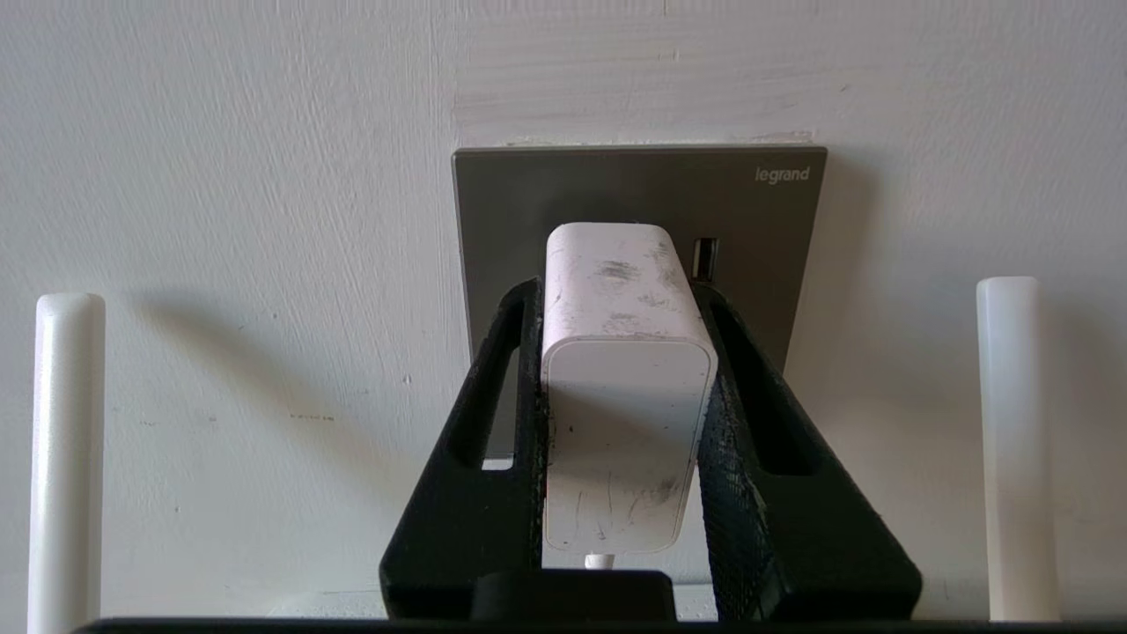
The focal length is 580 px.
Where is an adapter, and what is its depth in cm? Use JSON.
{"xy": [621, 395], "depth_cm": 9.9}
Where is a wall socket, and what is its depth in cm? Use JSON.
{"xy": [634, 188], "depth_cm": 14.3}
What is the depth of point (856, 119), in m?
0.15
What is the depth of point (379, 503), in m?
0.20
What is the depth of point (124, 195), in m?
0.15
